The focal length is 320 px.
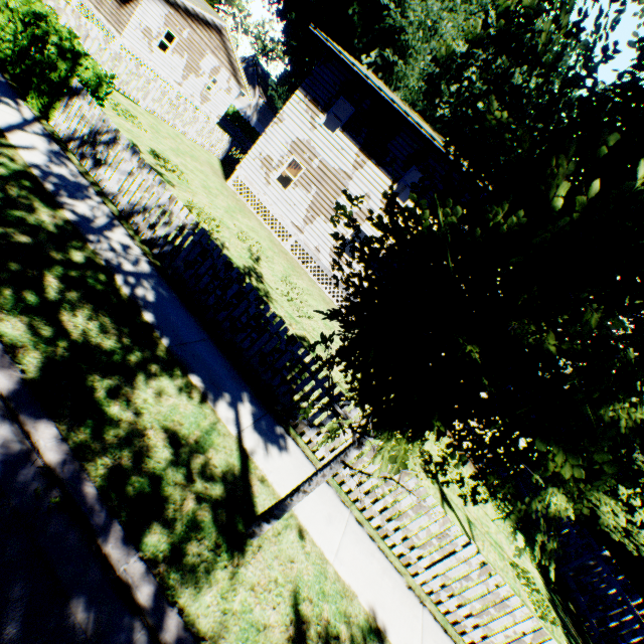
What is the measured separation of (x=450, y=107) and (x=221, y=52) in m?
18.9

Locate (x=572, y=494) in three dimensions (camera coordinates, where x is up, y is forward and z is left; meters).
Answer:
(-1.41, 2.64, -2.05)

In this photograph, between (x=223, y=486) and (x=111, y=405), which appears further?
(x=223, y=486)

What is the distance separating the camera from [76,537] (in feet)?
9.21

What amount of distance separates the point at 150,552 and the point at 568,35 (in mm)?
5272

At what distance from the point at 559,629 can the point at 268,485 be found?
33.5 feet

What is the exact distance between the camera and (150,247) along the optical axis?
693 centimetres

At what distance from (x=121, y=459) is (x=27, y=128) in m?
7.52

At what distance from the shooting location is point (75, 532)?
2826 millimetres

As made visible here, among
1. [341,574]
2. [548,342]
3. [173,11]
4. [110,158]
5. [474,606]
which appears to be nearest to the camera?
[548,342]

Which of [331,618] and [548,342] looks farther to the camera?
[331,618]

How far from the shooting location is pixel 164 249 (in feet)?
22.4

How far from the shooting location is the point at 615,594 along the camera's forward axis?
9.96 metres

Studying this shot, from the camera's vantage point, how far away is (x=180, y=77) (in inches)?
979

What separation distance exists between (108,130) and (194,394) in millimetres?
6389

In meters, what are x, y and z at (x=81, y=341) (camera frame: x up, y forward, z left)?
(-0.25, 4.06, 3.04)

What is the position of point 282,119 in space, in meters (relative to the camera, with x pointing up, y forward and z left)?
(10.38, 16.48, 2.03)

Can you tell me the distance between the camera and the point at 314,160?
16125 millimetres

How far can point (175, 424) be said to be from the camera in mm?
4223

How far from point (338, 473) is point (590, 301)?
16.9ft

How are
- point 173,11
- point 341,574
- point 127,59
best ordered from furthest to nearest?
point 173,11 > point 127,59 > point 341,574

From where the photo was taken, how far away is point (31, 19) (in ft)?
24.3

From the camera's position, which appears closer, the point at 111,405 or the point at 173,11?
the point at 111,405
